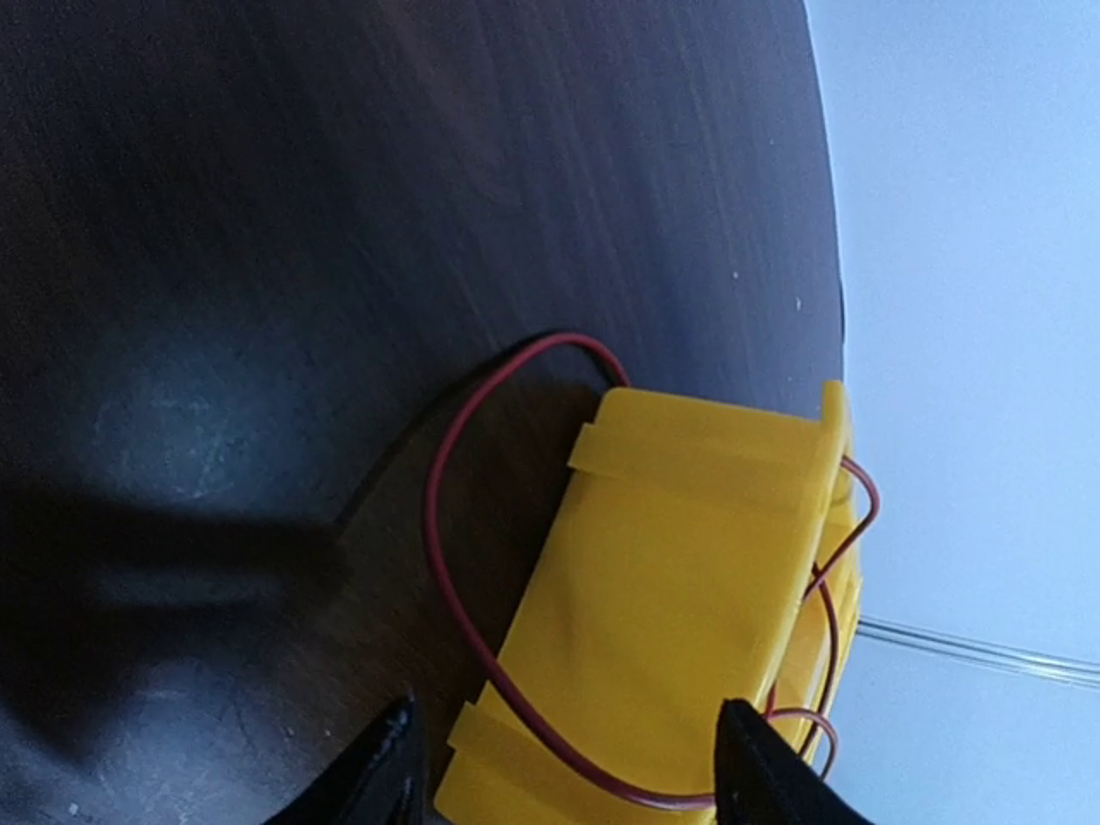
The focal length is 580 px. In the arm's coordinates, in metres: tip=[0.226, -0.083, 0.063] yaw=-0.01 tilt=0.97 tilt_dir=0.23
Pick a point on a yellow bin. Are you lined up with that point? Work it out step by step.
Yellow bin: pixel (662, 611)
Going straight down, the gripper lands at: (370, 623)
Offset right in the image ≈ 0.053 m
Offset up in the image ≈ -0.004 m
Image right, in the arm's axes = (cos(yaw), sin(yaw)) = (cos(-0.01), sin(-0.01)) = (1.000, -0.010)
Image up, in the arm's axes = (-sin(yaw), cos(yaw)) = (0.010, 1.000)
Move = offset right * image right + offset up * image up = 0.053 * (1.000, -0.010) + (-0.004) * (0.010, 1.000) = (0.053, -0.005) m
Goal = tip + move = (0.226, -0.083) + (0.053, -0.005) = (0.279, -0.088) m
Distance to move = sqrt(0.053^2 + (-0.005)^2) = 0.053 m
Lined up (within 0.02 m)? 0.053 >= 0.02, so no
